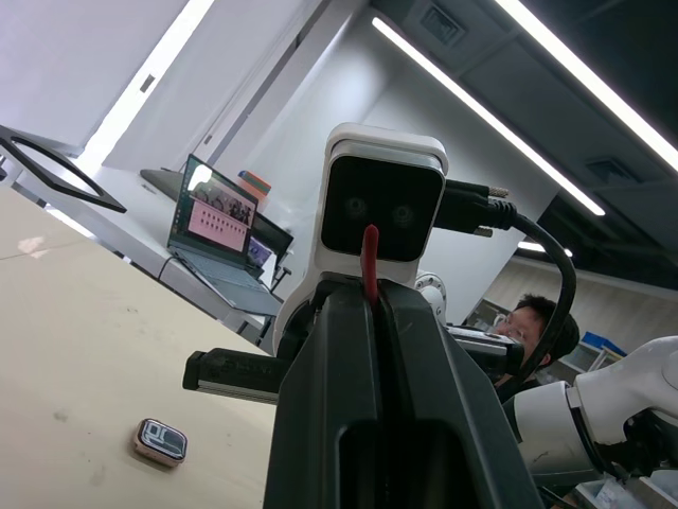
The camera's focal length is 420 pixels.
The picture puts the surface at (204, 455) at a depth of 35 cm.
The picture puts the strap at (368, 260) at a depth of 9 cm.
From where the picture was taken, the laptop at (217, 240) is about 109 cm away.
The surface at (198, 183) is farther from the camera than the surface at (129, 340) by 60 cm.
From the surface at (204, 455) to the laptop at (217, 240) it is 79 cm.
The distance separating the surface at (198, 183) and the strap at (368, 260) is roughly 103 cm.
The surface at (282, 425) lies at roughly 6 cm from the camera.
